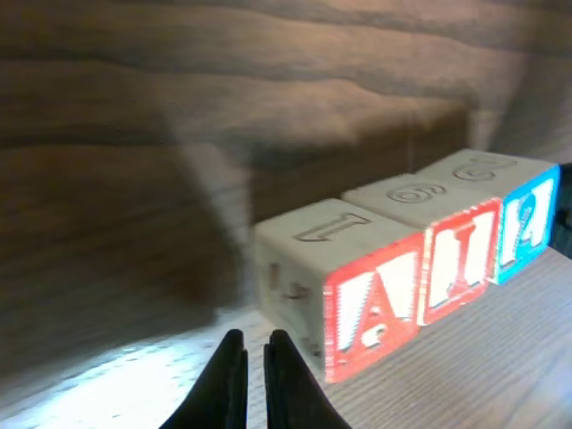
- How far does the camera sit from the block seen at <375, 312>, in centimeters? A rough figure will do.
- Depth: 9 cm.
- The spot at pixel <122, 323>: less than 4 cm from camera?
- no
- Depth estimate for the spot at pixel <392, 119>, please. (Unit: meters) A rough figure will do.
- The camera is 0.12 m from the spot at pixel <392, 119>.
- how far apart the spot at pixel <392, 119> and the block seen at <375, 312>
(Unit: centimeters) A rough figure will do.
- About 6 cm, straight-line.
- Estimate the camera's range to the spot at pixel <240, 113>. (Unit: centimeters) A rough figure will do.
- Roughly 9 cm from the viewpoint.
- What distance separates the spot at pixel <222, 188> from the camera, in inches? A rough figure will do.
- About 4 in.
